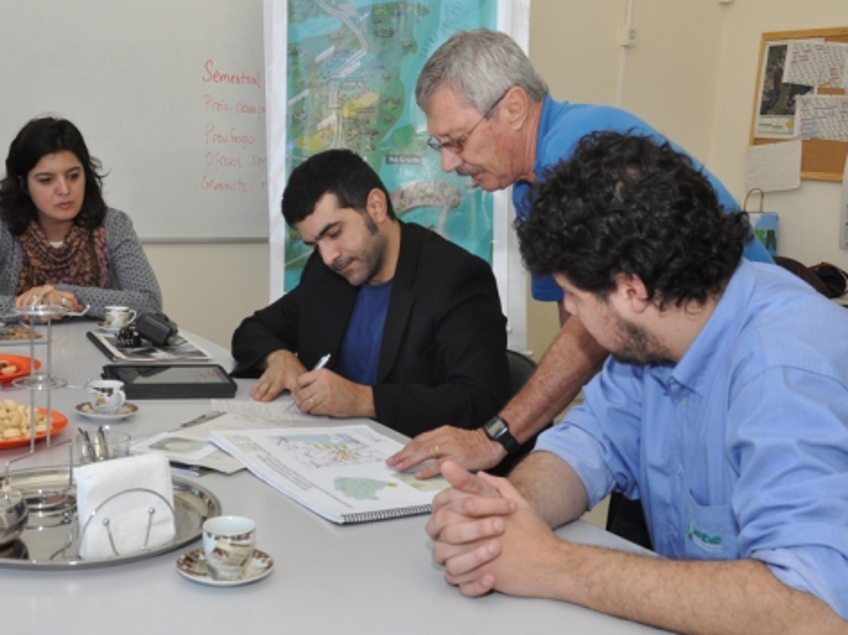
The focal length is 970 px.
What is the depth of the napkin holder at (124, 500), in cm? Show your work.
Opposite edges: (125, 457), (125, 556)
Physical size ≈ 12.0 cm
Size in pixels = 556 - 457 = 99 px
Distance = focal length · physical size / size in pixels = 970 · 12.0 / 99 = 117.6 cm
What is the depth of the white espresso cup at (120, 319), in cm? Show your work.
Opposite edges: (104, 316), (136, 316)
Physical size ≈ 8.5 cm
Size in pixels = 136 - 104 = 32 px
Distance = focal length · physical size / size in pixels = 970 · 8.5 / 32 = 257.7 cm
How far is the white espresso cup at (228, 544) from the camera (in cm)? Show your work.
Opposite edges: (228, 515), (228, 580)
Physical size ≈ 7.4 cm
Size in pixels = 580 - 515 = 65 px
Distance = focal length · physical size / size in pixels = 970 · 7.4 / 65 = 110.4 cm
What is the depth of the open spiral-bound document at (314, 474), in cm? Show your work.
Opposite edges: (211, 434), (447, 485)
Physical size ≈ 37.5 cm
Size in pixels = √((447 - 211)² + (485 - 434)²) = 241 px
Distance = focal length · physical size / size in pixels = 970 · 37.5 / 241 = 150.9 cm
